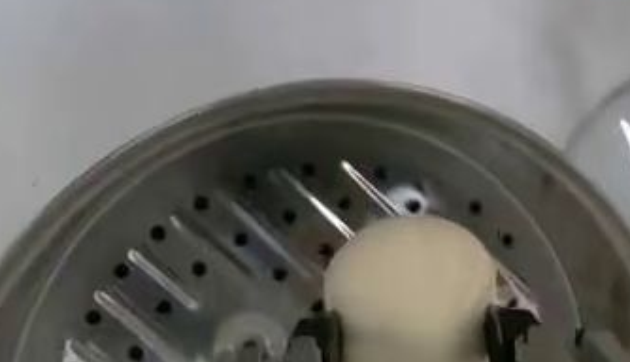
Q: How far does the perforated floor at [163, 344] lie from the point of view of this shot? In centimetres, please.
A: 29
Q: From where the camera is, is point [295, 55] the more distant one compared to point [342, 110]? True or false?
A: True
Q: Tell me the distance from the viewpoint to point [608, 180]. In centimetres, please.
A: 47
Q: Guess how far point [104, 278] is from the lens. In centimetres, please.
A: 28
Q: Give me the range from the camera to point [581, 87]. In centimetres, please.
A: 48
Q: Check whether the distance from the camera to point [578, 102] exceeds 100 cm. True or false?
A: False
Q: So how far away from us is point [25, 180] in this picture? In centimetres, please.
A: 43
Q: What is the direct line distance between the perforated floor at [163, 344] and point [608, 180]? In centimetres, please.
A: 35
